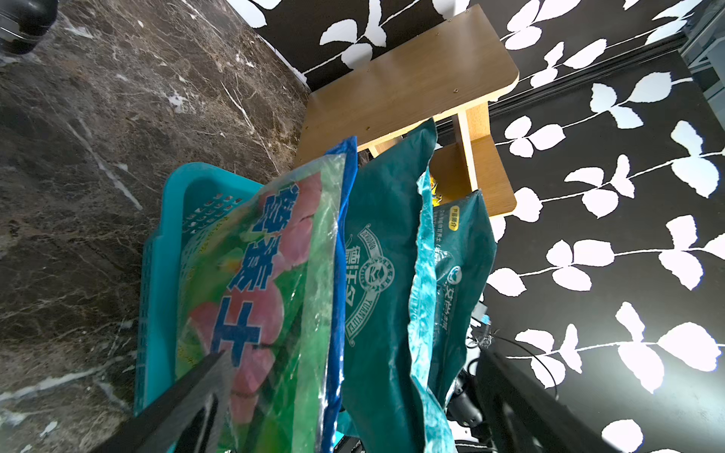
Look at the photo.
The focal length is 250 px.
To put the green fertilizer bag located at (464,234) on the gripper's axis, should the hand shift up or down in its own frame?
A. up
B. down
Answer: B.
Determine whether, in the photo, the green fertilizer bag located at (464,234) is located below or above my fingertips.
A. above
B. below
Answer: A.
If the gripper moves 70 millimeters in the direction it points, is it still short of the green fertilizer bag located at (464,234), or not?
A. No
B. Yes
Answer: B.
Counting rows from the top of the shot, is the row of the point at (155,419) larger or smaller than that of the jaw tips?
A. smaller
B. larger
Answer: B.
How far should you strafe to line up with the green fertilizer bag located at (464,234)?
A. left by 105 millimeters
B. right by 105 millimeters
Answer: B.
